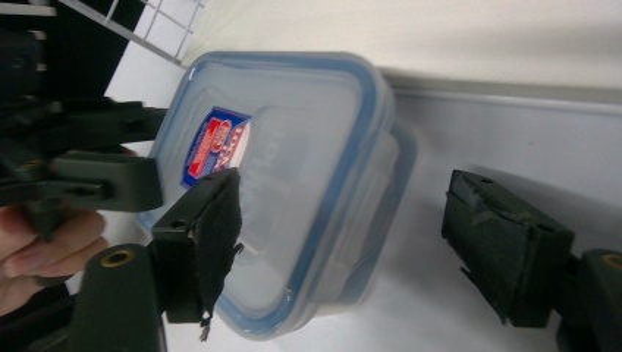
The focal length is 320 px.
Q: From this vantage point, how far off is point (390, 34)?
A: approx. 13.8 cm
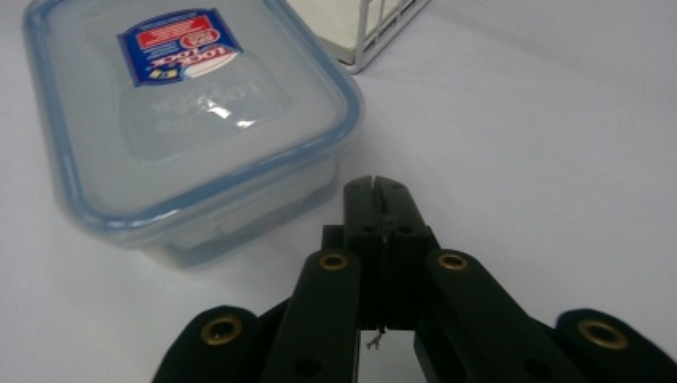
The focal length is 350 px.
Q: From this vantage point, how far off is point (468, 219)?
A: approx. 15.0 cm
